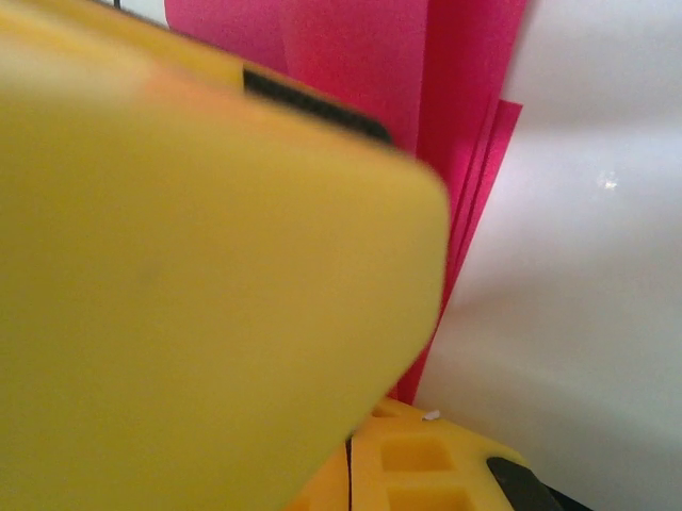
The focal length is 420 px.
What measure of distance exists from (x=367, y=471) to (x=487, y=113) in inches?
2.18

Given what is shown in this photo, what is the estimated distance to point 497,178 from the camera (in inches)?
2.59

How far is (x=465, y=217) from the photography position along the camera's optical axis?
0.069 m

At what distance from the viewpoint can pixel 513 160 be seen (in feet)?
0.209

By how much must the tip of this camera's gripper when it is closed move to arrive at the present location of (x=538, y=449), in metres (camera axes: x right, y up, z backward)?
(0.031, 0.003, 0.023)

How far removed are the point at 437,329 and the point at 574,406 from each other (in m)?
0.025

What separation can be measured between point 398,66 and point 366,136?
0.016 m

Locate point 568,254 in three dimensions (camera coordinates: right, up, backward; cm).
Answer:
(3.3, 0.1, -6.1)

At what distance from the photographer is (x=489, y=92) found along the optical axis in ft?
0.199

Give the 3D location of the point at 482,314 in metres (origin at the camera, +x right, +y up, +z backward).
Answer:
(0.024, -0.009, -0.072)

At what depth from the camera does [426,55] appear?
62 millimetres

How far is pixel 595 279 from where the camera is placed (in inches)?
2.36

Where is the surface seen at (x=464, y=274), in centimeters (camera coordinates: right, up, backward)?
(2.1, -0.2, -7.2)

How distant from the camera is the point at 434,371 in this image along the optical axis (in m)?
0.079

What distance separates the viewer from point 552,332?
2.56 inches

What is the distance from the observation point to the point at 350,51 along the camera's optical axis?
0.069 meters

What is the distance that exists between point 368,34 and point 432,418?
66 mm

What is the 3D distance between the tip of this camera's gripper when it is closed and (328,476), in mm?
34

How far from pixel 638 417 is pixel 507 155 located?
0.042 metres

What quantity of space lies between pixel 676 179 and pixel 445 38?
3.6 centimetres
